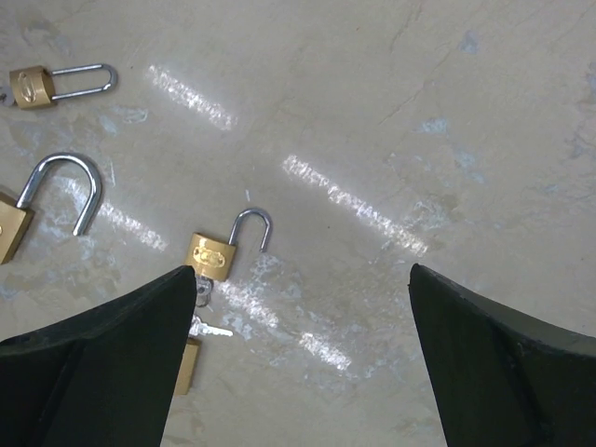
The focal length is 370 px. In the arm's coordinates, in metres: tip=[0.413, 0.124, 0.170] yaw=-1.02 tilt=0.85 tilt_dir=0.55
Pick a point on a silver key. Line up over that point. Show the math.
Silver key: pixel (212, 329)
Going straight down, the gripper lands at: (304, 246)
Offset right in the picture ≈ -0.078 m
Offset up in the picture ≈ -0.070 m
Picture right, in the arm's axes = (cos(yaw), sin(yaw)) = (cos(-1.02), sin(-1.02)) = (0.523, -0.852)
Picture up, in the arm's axes = (-sin(yaw), cos(yaw)) = (0.852, 0.523)
Move = offset right · picture right + offset up · picture up = -0.078 · (0.523, -0.852) + (-0.070) · (0.852, 0.523) = (-0.100, 0.030) m
Goal = tip + move = (0.413, 0.124) + (-0.100, 0.030) = (0.313, 0.154) m
Length of the move = √((-0.100)² + 0.030²) = 0.104 m
Lined up before moving (within 0.02 m)? 0.104 ≥ 0.02, so no
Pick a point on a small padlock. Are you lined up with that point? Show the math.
Small padlock: pixel (212, 253)
Going straight down, the gripper lands at: (304, 246)
Offset right in the picture ≈ -0.074 m
Offset up in the picture ≈ -0.005 m
Picture right, in the arm's axes = (cos(yaw), sin(yaw)) = (cos(-1.02), sin(-1.02)) = (0.523, -0.852)
Picture up, in the arm's axes = (-sin(yaw), cos(yaw)) = (0.852, 0.523)
Move = offset right · picture right + offset up · picture up = -0.074 · (0.523, -0.852) + (-0.005) · (0.852, 0.523) = (-0.043, 0.060) m
Goal = tip + move = (0.413, 0.124) + (-0.043, 0.060) = (0.370, 0.184) m
Length of the move = √((-0.043)² + 0.060²) = 0.074 m
Lined up (within 0.02 m)? 0.074 ≥ 0.02, so no
